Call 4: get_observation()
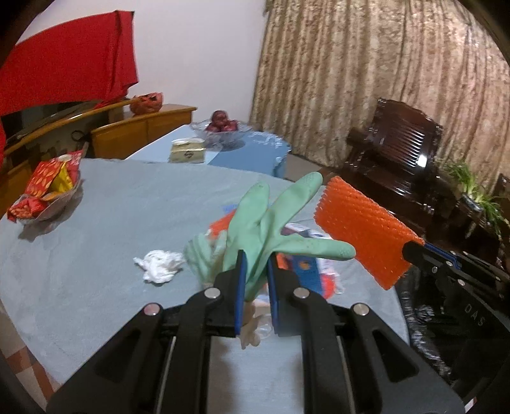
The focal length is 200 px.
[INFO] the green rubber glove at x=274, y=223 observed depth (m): 0.138
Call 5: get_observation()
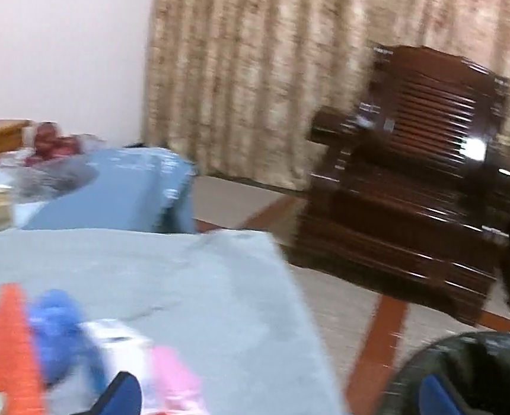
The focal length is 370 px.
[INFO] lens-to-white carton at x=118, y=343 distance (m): 0.216
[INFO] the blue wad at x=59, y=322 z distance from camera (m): 0.286
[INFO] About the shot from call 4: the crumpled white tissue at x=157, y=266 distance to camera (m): 0.267
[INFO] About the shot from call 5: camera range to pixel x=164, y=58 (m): 2.403
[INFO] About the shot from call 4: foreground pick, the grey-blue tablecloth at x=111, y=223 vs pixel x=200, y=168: grey-blue tablecloth at x=111, y=223
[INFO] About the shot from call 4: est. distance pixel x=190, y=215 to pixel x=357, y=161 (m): 1.239
